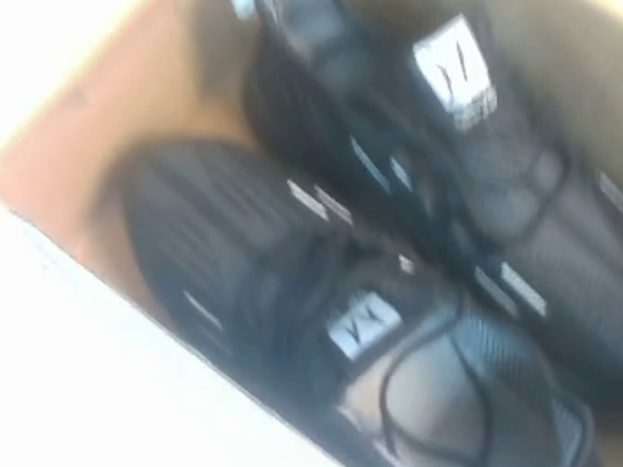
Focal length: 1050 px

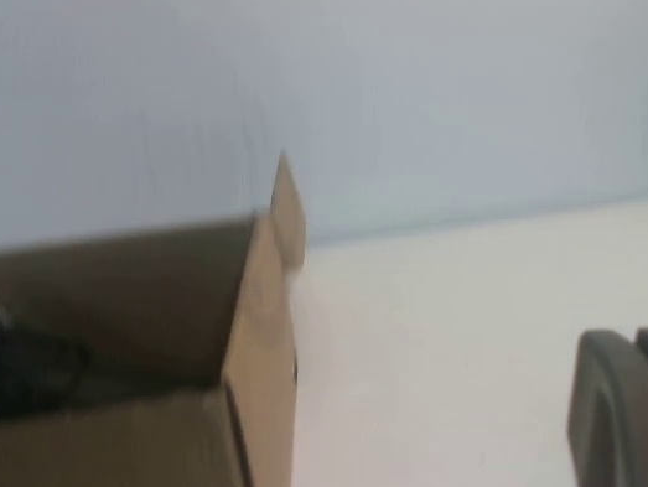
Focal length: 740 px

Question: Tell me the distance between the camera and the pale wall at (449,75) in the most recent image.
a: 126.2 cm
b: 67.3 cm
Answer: b: 67.3 cm

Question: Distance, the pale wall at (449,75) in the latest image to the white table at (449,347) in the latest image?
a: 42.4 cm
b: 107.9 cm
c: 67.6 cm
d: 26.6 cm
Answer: d: 26.6 cm

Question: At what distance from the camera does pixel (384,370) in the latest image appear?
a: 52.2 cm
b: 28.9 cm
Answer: a: 52.2 cm

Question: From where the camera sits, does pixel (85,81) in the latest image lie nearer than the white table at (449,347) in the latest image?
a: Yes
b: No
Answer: b: No

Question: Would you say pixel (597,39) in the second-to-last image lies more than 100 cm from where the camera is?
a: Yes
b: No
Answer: b: No

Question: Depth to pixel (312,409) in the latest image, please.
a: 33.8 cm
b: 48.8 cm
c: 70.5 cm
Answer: b: 48.8 cm

